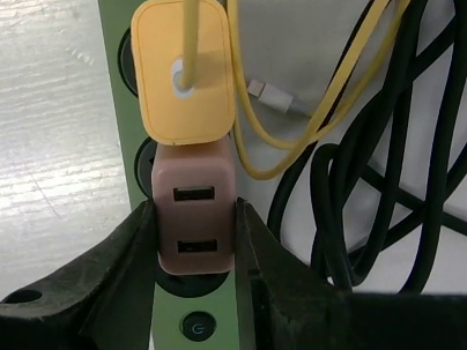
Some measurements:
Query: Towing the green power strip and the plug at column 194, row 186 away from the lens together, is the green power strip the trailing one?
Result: no
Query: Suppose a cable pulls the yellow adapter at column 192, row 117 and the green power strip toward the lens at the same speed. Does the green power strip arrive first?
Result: no
